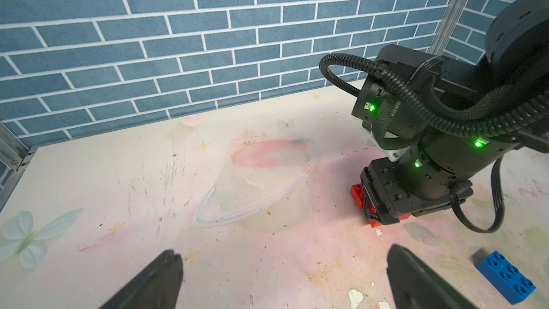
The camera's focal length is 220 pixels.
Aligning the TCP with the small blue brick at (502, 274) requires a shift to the right.
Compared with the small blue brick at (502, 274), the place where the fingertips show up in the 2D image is higher.
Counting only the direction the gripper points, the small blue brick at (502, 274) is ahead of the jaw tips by 11.1 centimeters.
